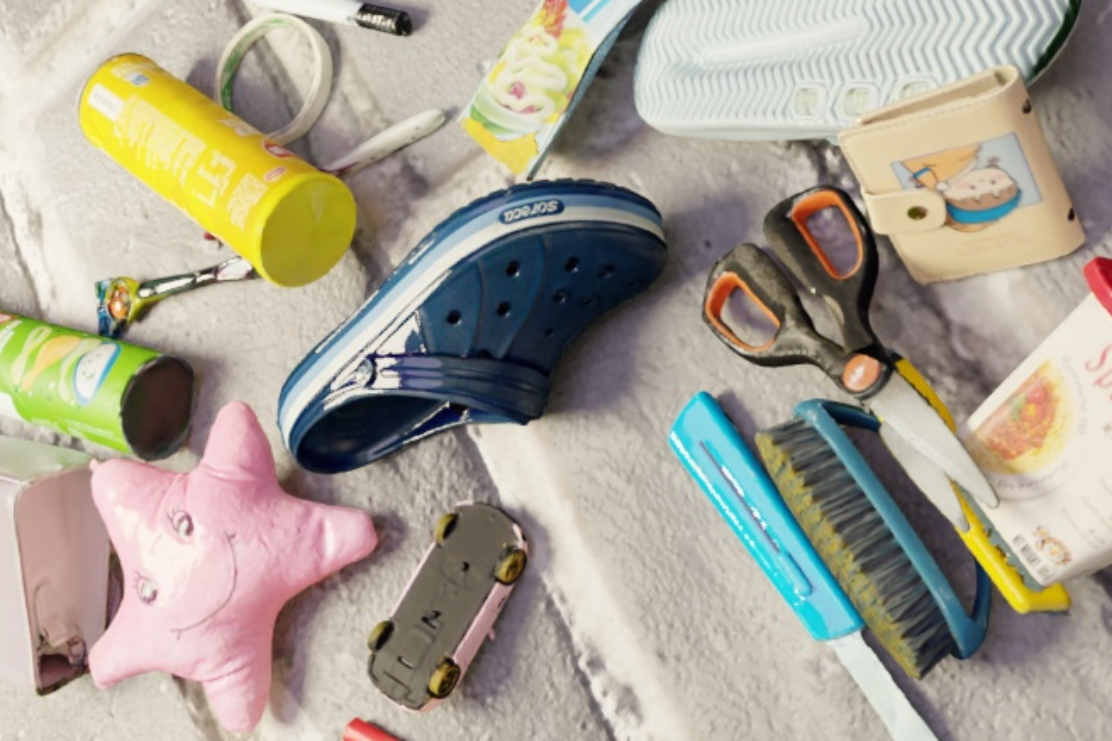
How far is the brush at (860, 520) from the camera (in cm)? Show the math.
Edges: (796, 405), (973, 654)
Actual size parallel to the image plane ≈ 14.6 cm
Size in pixels = √((973 - 796)² + (654 - 405)²) = 305 px
Focal length ≈ 1560 px
Depth = focal length · actual size / size in pixels = 1560 · 14.6 / 305 = 74.7 cm
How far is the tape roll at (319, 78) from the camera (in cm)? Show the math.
Edges: (299, 17), (229, 111)
Actual size parallel to the image plane ≈ 7.5 cm
Size in pixels = √((299 - 229)² + (111 - 17)²) = 117 px
Depth = focal length · actual size / size in pixels = 1560 · 7.5 / 117 = 100.0 cm
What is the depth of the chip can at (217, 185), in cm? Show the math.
Edges: (84, 84), (343, 255)
Actual size parallel to the image plane ≈ 19.1 cm
Size in pixels = √((343 - 84)² + (255 - 84)²) = 310 px
Depth = focal length · actual size / size in pixels = 1560 · 19.1 / 310 = 96.1 cm
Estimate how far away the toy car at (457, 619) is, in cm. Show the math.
Edges: (505, 511), (391, 701)
Actual size parallel to the image plane ≈ 12.3 cm
Size in pixels = √((505 - 391)² + (701 - 511)²) = 222 px
Depth = focal length · actual size / size in pixels = 1560 · 12.3 / 222 = 86.4 cm
